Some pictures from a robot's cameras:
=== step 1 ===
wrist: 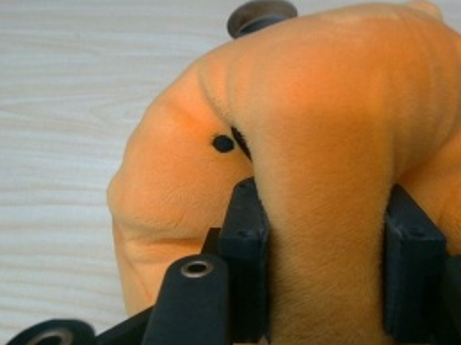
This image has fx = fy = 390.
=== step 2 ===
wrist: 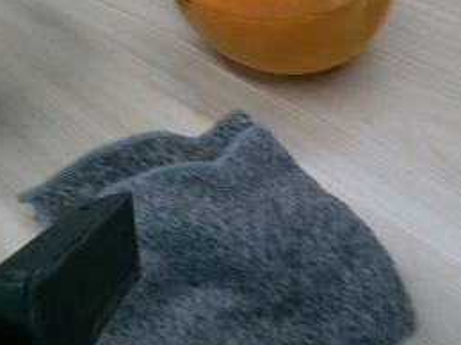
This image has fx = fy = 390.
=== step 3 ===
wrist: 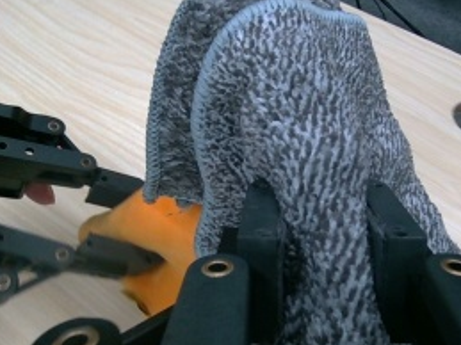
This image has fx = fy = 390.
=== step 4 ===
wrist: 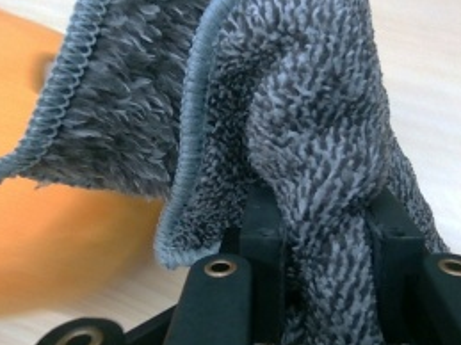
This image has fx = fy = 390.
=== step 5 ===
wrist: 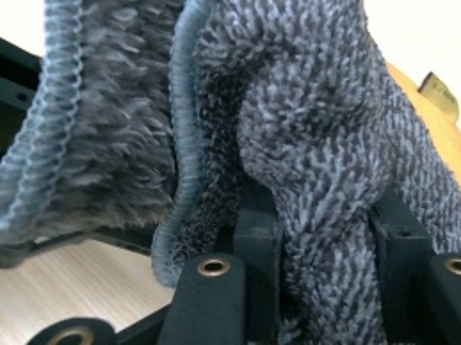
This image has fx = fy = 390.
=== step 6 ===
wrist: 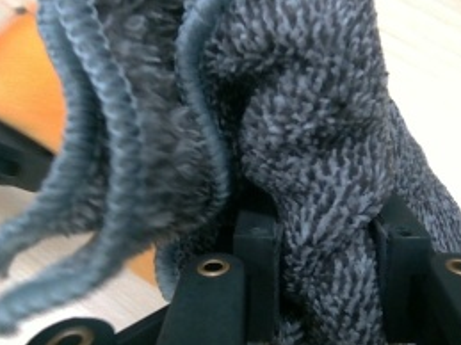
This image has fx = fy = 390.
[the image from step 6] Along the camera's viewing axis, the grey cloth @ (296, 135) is 0.074 m out.
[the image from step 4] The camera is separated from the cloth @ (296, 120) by 0.076 m.
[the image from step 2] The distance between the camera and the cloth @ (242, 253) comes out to 0.163 m.
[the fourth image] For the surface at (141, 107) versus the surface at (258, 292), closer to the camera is the surface at (258, 292).
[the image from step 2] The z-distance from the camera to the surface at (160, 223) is 0.173 m.
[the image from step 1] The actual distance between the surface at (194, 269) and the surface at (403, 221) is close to 0.042 m.
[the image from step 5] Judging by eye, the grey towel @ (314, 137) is 0.076 m from the camera.
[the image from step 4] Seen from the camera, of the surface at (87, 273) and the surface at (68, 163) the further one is the surface at (87, 273).
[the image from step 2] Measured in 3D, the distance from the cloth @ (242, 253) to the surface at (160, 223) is 0.038 m.
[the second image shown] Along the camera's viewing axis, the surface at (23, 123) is 0.264 m out.
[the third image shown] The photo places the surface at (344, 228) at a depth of 0.071 m.
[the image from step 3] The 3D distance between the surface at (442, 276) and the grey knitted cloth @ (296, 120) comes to 0.039 m.
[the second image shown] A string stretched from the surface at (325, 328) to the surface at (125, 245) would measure 0.096 m.
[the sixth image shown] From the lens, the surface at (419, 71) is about 0.220 m away.
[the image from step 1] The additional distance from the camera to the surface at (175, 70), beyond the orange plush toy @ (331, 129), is 0.187 m.
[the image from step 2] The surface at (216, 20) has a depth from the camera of 0.214 m.
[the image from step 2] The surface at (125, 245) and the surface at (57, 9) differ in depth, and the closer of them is the surface at (125, 245).
